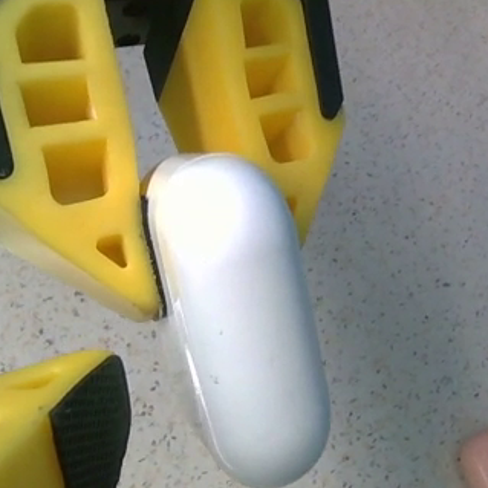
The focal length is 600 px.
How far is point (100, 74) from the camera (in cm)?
10.3
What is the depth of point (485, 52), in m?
0.57
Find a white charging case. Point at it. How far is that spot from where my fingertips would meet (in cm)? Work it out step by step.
Where the fingertips would meet: at (341, 380), depth ≈ 9.3 cm
White charging case: at (219, 221), depth ≈ 9.4 cm
Ahead = object depth - fingertip depth = 9.4 - 9.3 = 0.1 cm
Right of the fingertips ≈ -1.9 cm
Down from the fingertips ≈ -2.5 cm
Distance = sqrt(ahead^2 + right^2 + down^2) = sqrt(0.1^2 + (-1.9)^2 + (-2.5)^2) = 3.1 cm
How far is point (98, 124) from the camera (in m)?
0.10
